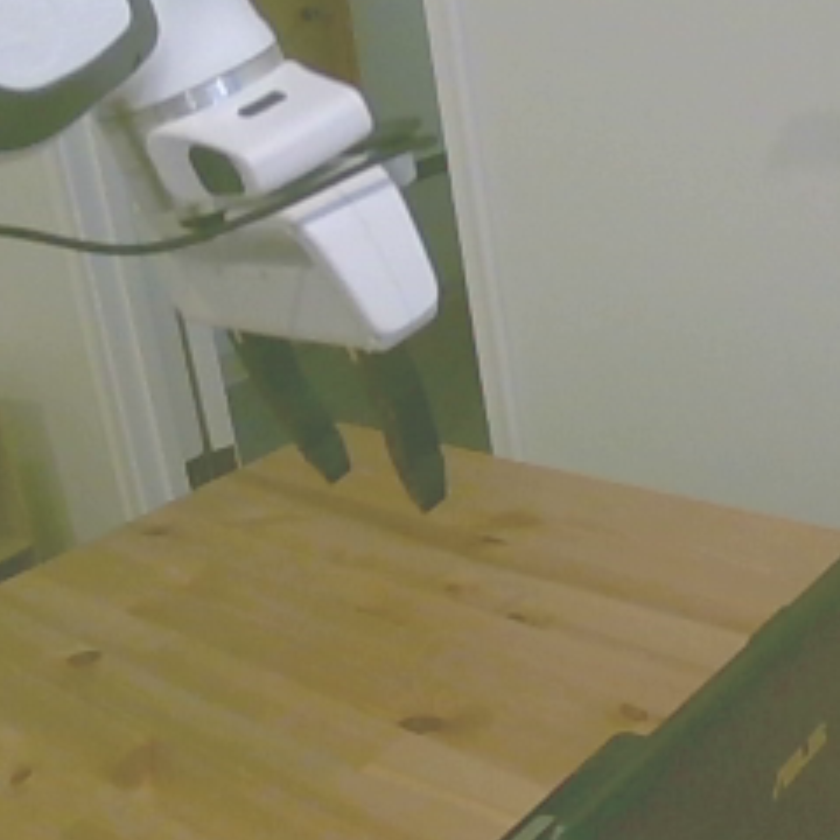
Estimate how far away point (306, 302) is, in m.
0.611
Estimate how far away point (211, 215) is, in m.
0.615
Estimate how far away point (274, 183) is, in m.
0.556
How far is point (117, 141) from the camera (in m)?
0.601
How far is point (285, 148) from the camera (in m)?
0.559
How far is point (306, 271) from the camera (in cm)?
59.6
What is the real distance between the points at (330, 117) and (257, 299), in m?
0.116
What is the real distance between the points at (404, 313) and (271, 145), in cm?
8.9
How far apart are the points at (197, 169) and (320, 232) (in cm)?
6.4
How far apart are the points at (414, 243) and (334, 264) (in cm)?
3.8
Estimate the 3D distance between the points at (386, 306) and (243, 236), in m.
0.095
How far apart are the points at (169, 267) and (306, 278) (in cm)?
13.5
